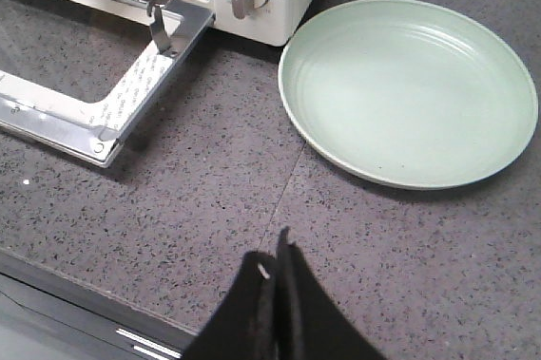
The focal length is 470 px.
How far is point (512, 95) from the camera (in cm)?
37.1
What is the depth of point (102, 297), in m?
0.297
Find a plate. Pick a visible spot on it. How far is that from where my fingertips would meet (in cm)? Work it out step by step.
Where the fingertips would meet: pixel (277, 286), depth ≈ 11.7 cm
Plate: pixel (399, 88), depth ≈ 38.9 cm
Ahead = object depth - fingertip depth = 38.9 - 11.7 = 27.2 cm
Right of the fingertips ≈ 10.8 cm
Down from the fingertips ≈ -8.9 cm
Straight-line distance = sqrt(ahead^2 + right^2 + down^2) = sqrt(27.2^2 + 10.8^2 + (-8.9)^2) = 30.6 cm
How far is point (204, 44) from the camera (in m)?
0.424
